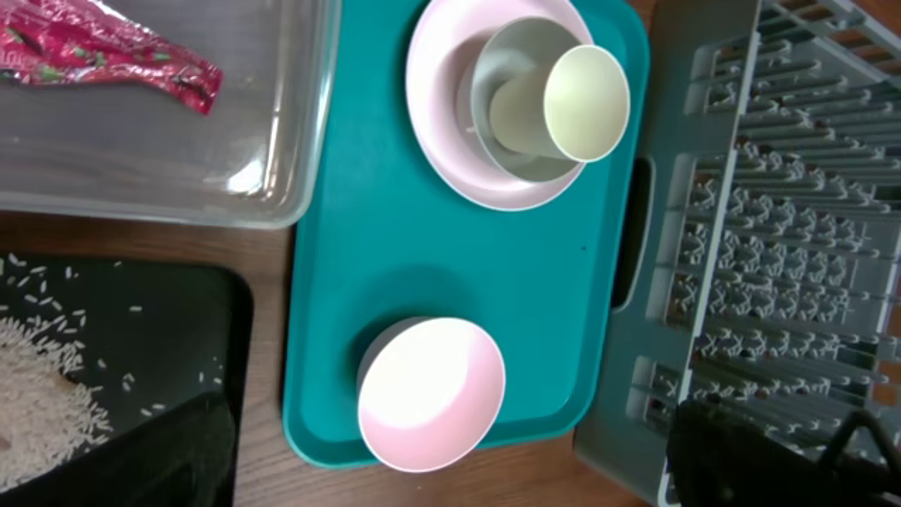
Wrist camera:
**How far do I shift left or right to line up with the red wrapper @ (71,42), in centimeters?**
Left by 19.3 cm

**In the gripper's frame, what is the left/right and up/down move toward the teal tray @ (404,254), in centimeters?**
Left by 3.8 cm, down by 8.7 cm

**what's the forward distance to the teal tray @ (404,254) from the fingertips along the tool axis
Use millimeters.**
256 mm

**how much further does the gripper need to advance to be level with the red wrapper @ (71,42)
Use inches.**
7.2 in

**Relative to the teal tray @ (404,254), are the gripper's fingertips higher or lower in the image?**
Lower

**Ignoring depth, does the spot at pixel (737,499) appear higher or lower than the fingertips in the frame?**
Lower

